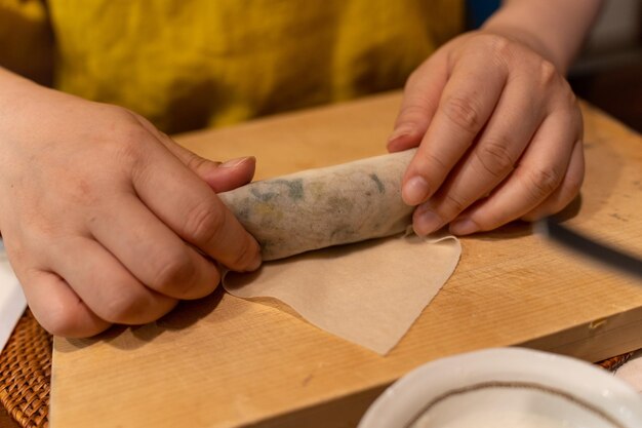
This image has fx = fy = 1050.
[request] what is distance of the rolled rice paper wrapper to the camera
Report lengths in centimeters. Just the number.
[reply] 47.2
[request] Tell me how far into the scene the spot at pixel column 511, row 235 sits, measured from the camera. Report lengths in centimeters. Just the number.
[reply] 48.9
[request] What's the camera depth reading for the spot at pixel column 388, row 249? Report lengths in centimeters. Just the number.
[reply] 48.3
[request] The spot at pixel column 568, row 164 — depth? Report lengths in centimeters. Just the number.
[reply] 49.5
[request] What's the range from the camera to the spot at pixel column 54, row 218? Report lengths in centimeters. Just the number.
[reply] 43.1
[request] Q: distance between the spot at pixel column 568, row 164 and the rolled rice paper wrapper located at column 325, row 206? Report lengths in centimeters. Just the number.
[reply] 11.8
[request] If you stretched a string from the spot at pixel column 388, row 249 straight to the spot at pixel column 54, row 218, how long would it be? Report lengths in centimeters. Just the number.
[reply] 15.0
